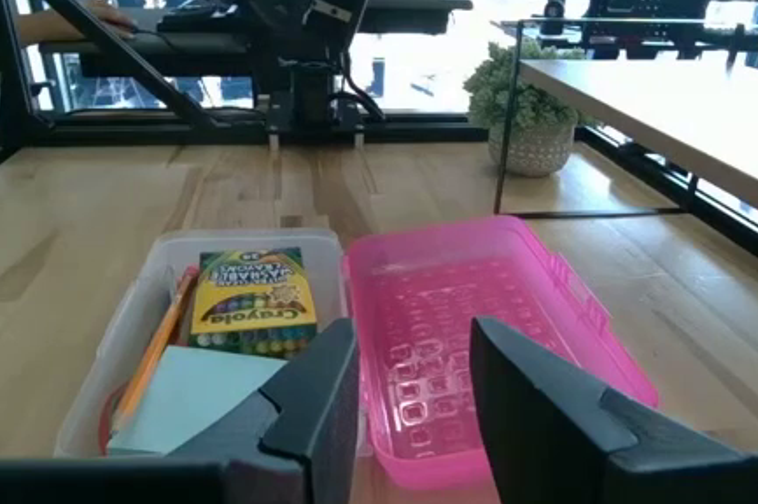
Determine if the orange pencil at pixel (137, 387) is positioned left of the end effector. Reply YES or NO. YES.
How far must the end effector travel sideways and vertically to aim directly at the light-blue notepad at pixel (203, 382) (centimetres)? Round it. Left: 9 cm; down: 11 cm.
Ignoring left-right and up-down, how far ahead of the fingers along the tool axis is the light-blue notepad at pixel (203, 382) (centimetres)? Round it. 15 cm.
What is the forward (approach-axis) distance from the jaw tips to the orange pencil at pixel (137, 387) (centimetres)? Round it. 15 cm.
